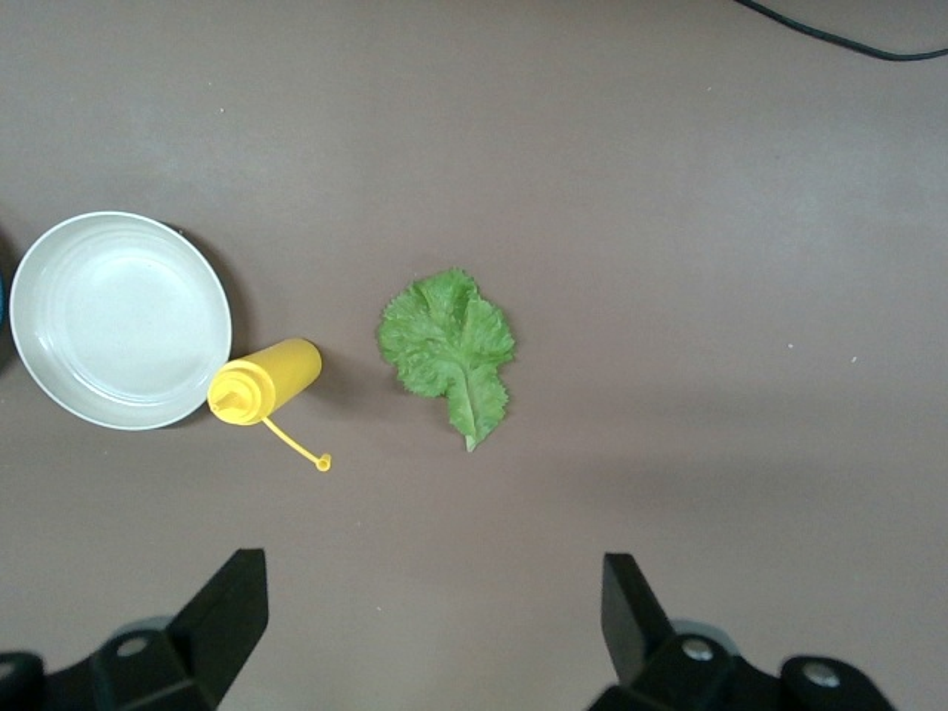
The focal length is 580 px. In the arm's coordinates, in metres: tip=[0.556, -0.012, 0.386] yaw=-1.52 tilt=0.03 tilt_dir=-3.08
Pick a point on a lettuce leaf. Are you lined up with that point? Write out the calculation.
Lettuce leaf: pixel (446, 339)
Where the gripper would land: (461, 364)
Gap right in the picture ~ -0.014 m
Gap up in the picture ~ 0.023 m
Picture right, in the arm's axes = (cos(yaw), sin(yaw)) = (cos(-1.52), sin(-1.52)) = (0.051, -0.999)
Picture up, in the arm's axes = (-sin(yaw), cos(yaw)) = (0.999, 0.051)
Move = gap right * picture right + gap up * picture up = -0.014 * (0.051, -0.999) + 0.023 * (0.999, 0.051) = (0.022, 0.015) m
Goal = tip + move = (0.556, -0.012) + (0.022, 0.015) = (0.578, 0.003) m
Distance to move = sqrt(0.022**2 + 0.015**2) = 0.027 m
Lined up (within 0.02 m)? 0.027 >= 0.02, so no
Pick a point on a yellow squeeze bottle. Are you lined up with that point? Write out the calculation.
Yellow squeeze bottle: pixel (261, 381)
Where the gripper would land: (461, 364)
Gap right in the picture ~ -0.140 m
Gap up in the picture ~ 0.009 m, after correcting for the viewing angle (in raw pixels, the point is below the landing spot)
Picture right, in the arm's axes = (cos(yaw), sin(yaw)) = (cos(-1.52), sin(-1.52)) = (0.051, -0.999)
Picture up, in the arm's axes = (-sin(yaw), cos(yaw)) = (0.999, 0.051)
Move = gap right * picture right + gap up * picture up = -0.140 * (0.051, -0.999) + 0.009 * (0.999, 0.051) = (0.002, 0.140) m
Goal = tip + move = (0.556, -0.012) + (0.002, 0.140) = (0.558, 0.128) m
Distance to move = sqrt(0.002**2 + 0.140**2) = 0.140 m
Lined up (within 0.02 m)? 0.140 >= 0.02, so no
